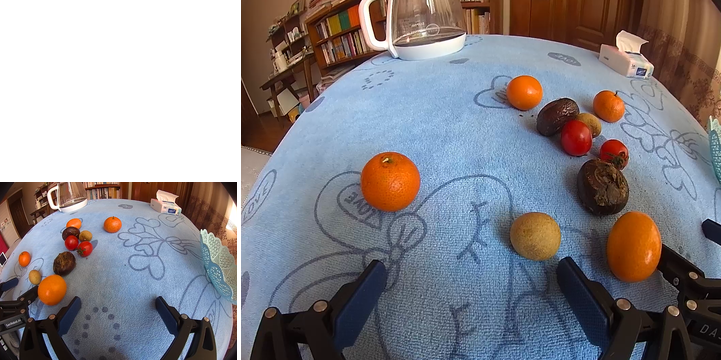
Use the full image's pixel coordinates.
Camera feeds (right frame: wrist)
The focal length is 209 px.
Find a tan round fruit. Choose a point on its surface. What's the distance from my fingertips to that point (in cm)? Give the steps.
Where the fingertips would meet: pixel (471, 255), depth ≈ 13.1 cm
Tan round fruit: pixel (536, 237), depth ≈ 10.0 cm
Ahead = object depth − fingertip depth = 10.0 − 13.1 = -3.1 cm
Right of the fingertips ≈ 3.2 cm
Down from the fingertips ≈ -1.7 cm
Distance = √(ahead² + right² + down²) = √((-3.1)² + 3.2² + (-1.7)²) = 4.8 cm
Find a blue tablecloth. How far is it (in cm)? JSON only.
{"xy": [439, 120], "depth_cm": 18.8}
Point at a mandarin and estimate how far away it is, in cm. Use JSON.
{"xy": [391, 180], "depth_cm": 11.4}
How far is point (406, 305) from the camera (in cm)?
9.7
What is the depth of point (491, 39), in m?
0.371
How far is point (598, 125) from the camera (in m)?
0.158
